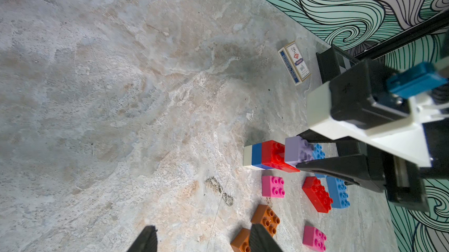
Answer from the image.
Operator: How far in the gripper's pointing direction does the lilac brick near x=298, y=150 lie beyond the fingertips (inches)? Round it.
Robot: about 5 in
Operator: What's the left-right separation from the fingertips to the lilac brick near x=298, y=150 (inches)? Round it.
Robot: 5 in right
